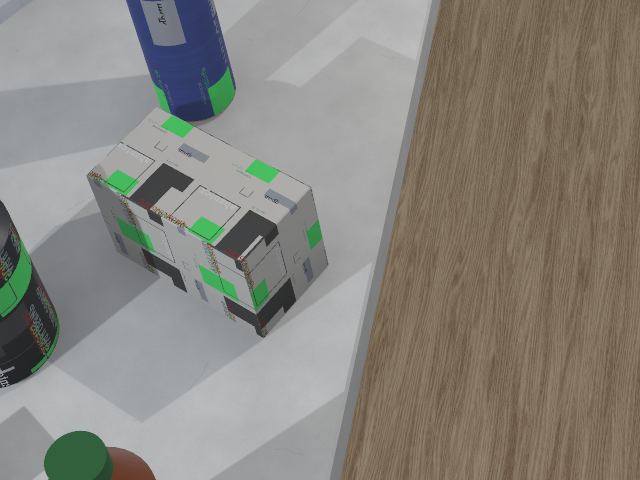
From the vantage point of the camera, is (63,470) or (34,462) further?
(34,462)

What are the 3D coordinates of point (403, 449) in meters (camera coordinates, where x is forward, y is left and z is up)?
(1.868, -0.103, -0.259)

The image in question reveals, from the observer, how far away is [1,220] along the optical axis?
2.742 ft

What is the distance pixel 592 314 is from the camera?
1.950m

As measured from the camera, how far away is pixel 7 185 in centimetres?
100.0

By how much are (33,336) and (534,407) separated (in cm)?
109.7

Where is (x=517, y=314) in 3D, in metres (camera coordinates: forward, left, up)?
(1.966, -0.257, -0.097)

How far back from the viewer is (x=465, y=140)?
215.7 centimetres

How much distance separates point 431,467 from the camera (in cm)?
184.8

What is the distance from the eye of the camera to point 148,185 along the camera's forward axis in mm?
880

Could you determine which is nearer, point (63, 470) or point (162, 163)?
point (63, 470)

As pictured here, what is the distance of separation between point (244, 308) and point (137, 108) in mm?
210

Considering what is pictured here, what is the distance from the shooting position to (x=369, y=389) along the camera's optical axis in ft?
6.323

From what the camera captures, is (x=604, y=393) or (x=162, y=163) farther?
(x=604, y=393)

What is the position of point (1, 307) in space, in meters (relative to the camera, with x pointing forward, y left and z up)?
(0.847, 0.179, -0.038)

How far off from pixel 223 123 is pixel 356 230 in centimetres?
13.3

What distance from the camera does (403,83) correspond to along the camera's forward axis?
1.006 m

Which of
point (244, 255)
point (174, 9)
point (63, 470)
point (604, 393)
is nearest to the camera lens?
point (63, 470)

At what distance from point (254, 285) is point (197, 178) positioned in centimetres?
7.3

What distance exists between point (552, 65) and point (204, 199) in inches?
56.46

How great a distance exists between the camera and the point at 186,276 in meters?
0.904

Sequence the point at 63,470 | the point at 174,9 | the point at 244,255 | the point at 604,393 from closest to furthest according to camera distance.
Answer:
the point at 63,470
the point at 244,255
the point at 174,9
the point at 604,393

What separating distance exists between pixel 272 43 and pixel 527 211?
1072 mm
